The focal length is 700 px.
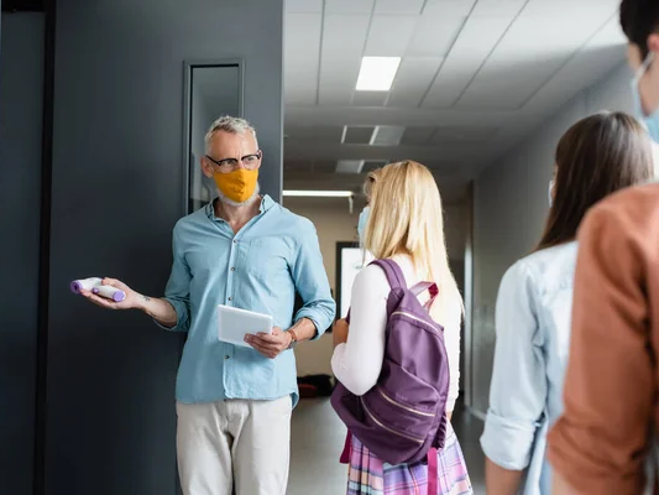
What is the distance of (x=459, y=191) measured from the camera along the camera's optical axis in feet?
33.1

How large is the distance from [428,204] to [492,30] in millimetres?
2622

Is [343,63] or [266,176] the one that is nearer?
[266,176]

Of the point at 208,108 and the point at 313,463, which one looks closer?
the point at 208,108

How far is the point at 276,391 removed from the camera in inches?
88.4

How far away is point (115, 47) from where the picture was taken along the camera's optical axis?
278cm

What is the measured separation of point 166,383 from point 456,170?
20.8 feet

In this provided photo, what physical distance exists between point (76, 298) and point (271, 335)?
102 centimetres

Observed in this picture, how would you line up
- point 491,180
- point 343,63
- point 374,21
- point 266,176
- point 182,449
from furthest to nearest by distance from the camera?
point 491,180 > point 343,63 > point 374,21 > point 266,176 > point 182,449

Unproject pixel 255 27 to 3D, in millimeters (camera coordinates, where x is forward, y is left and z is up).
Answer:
(2765, 293, 867)

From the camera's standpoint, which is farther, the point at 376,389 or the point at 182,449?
the point at 182,449

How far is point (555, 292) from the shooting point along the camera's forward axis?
111 cm

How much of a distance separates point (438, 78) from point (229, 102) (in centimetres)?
260

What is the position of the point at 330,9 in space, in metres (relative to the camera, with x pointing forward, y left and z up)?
(3.82, -0.01, 1.30)

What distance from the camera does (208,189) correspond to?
278 cm

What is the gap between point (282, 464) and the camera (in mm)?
2268

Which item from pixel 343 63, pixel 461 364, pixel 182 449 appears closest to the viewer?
pixel 182 449

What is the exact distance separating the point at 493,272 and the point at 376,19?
4485mm

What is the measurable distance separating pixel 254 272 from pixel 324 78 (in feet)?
9.88

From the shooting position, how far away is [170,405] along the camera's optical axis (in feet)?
8.80

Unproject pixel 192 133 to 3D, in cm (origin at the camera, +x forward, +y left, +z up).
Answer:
(277, 54, 45)

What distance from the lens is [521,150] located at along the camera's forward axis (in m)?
6.92

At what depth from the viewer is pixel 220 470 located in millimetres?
2229
